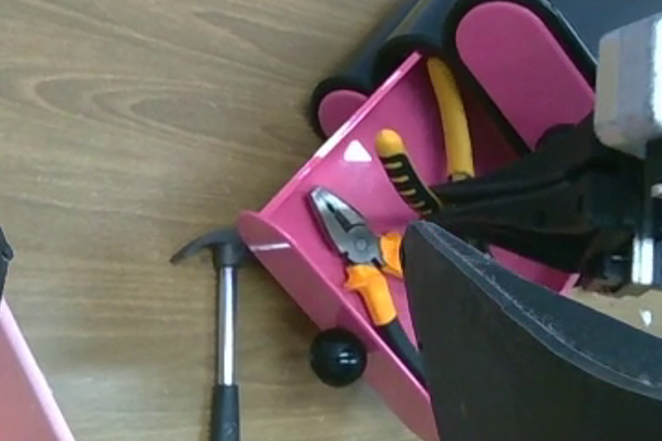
Would a 1 centimeter slot accommodate the black knob located at (337,350) widthwise?
a) Yes
b) No
b)
